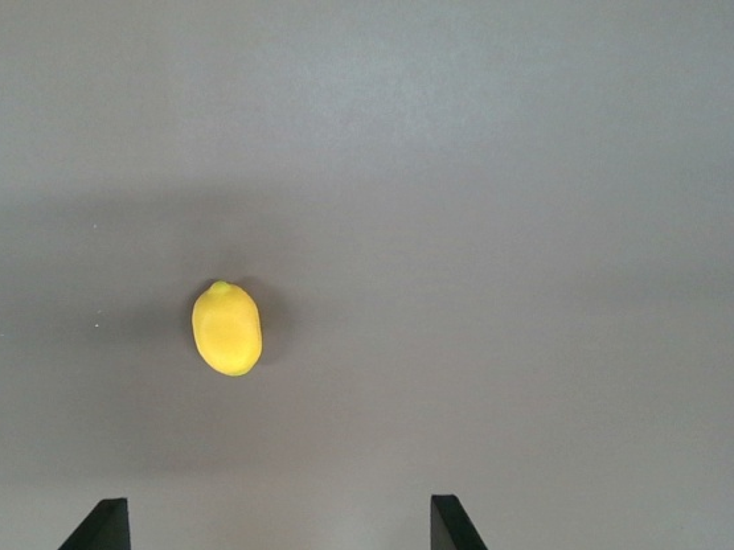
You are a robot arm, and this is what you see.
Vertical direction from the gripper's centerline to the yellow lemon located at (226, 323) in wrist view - Up
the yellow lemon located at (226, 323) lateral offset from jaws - 2.4in to the left
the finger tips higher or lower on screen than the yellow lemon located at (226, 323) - Lower
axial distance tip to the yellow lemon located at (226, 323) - 11.2in
